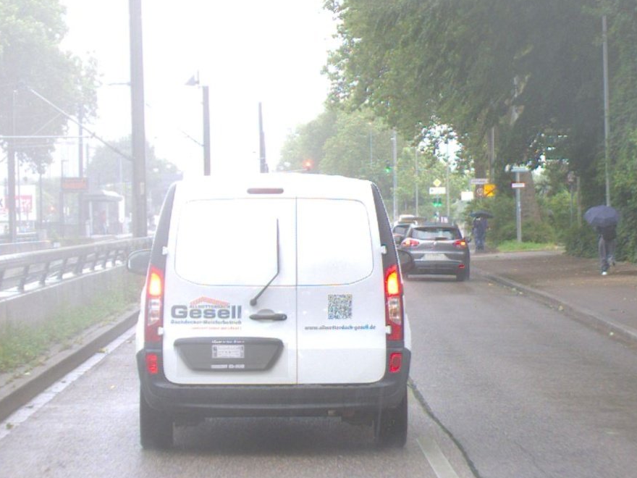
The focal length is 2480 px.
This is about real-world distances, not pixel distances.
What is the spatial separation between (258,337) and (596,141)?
198 feet

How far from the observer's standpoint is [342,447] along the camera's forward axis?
1500 centimetres

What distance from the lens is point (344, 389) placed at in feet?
49.2

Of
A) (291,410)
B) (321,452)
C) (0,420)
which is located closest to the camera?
(291,410)

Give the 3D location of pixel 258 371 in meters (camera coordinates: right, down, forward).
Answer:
(-0.36, 0.79, 15.01)

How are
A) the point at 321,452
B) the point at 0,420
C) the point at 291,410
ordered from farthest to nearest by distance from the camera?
the point at 0,420
the point at 321,452
the point at 291,410

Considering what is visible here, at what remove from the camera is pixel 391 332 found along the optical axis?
15023 mm

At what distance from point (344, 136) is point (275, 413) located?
5.65 feet

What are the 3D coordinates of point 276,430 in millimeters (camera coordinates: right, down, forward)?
(-249, 1148, 14972)

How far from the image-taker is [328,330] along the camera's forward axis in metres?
15.0

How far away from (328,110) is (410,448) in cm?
210

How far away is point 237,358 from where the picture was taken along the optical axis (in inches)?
590

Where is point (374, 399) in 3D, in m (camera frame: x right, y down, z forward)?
(0.34, 0.96, 14.94)

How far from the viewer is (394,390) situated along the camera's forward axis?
15.0 m

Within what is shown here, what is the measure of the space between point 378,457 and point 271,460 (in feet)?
2.73

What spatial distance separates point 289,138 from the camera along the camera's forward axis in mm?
15078

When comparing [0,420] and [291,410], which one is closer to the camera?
[291,410]

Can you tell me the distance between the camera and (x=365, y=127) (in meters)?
15.1

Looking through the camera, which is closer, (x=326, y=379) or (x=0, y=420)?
(x=326, y=379)

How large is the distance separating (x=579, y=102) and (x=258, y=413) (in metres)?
62.8

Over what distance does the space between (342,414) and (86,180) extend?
2.09 m

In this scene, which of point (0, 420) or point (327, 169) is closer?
point (327, 169)

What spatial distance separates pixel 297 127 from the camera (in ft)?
49.5
